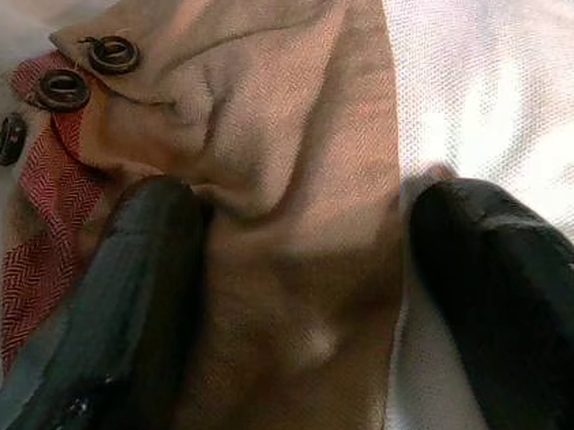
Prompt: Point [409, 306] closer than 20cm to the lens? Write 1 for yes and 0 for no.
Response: 1

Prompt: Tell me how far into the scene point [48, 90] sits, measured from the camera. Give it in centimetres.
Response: 11cm

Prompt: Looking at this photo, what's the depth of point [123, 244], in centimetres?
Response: 7cm

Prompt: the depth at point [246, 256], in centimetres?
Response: 9cm

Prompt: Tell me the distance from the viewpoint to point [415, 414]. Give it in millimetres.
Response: 85mm

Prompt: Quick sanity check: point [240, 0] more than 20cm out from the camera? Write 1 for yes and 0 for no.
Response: 0

